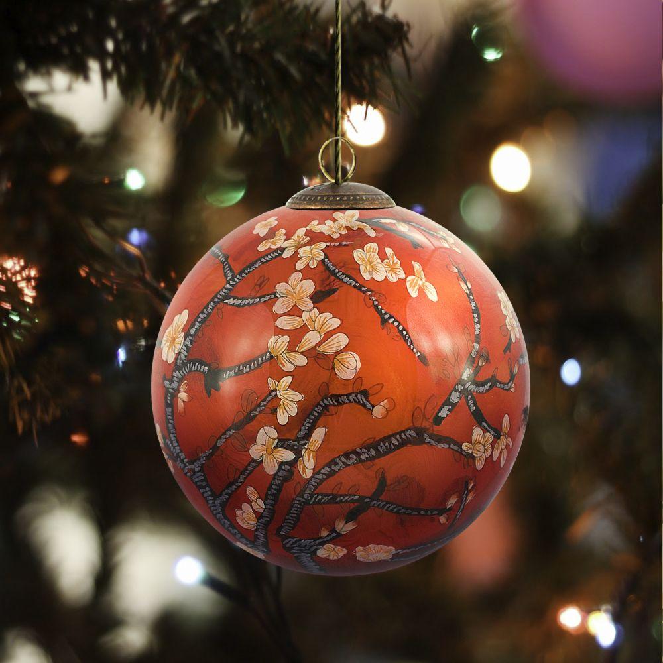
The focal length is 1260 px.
1. From where this photo was taken, how far away is the metal hanging loop at 338,152?
27.2 cm.
2. Let me know the depth of the point at 435,484.
24.9 cm.
3. Looking at this photo, what's the depth of the hand painted ornament at 340,385?
23.9 cm.
